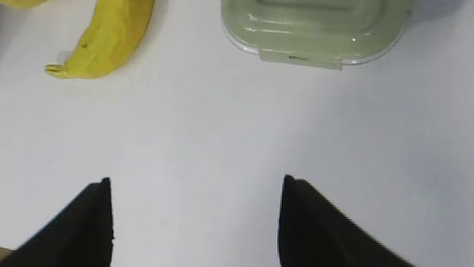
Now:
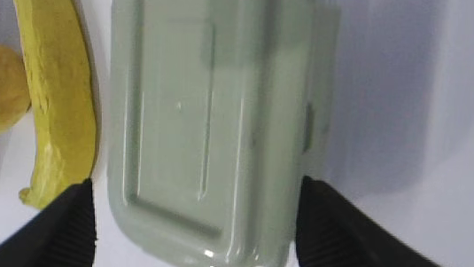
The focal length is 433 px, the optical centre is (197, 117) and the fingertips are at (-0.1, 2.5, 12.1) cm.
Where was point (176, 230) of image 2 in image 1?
[305, 16]
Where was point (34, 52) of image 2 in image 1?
out of view
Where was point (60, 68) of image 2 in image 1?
out of view
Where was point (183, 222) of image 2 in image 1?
[314, 8]
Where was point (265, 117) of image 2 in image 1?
out of view
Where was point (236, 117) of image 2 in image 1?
out of view
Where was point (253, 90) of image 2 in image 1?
out of view
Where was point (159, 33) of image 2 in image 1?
out of view
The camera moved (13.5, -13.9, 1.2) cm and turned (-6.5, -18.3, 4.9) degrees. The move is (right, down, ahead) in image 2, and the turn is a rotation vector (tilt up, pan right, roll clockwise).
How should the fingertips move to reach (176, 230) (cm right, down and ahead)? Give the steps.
Same point in image 1: (305, 16)
Lens distortion: small
Corrected for the turn = (305, 16) rotated by (6.5, 18.3, -4.9) degrees = (465, -75)
Disparity in y = -75 - 230 = -305 px
Pixels from centre = -75 - 117 = -192 px
Depth = (focal length × move down - pixels from centre × move ahead) / disparity = (433 × (-13.9) - (-192) × 1.2) / (-305) = (-6018.7 - (-230.4)) / (-305) = -5788.3 / (-305) = 19.0 cm
Right of the camera = (x - centre x) × depth / focal length = (176 - 197) × 19.0 / 433 = -0.9 cm
Down from the camera = (y - centre y) × depth / focal length = (230 - 117) × 19.0 / 433 = 5.0 cm
From the fingertips = (right, down, depth) - fingertips = (-0.9, 5.0, 19.0) - (-0.1, 2.5, 12.1) = (-0.8, 2.5, 6.9) cm
Between the fingers? no
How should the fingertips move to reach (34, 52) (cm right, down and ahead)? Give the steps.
Same point in image 1: out of view, so can't triangulate
Depth by eye ≈ 29.3 cm
Right of the camera = (x - centre x) × depth / focal length = (34 - 197) × 29.3 / 433 = -11.0 cm
Down from the camera = (y - centre y) × depth / focal length = (52 - 117) × 29.3 / 433 = -4.4 cm
From the fingertips = (right, down, depth) - fingertips = (-11.0, -4.4, 29.3) - (-0.1, 2.5, 12.1) = (-10.9, -6.9, 17.2) cm
Between the fingers? no
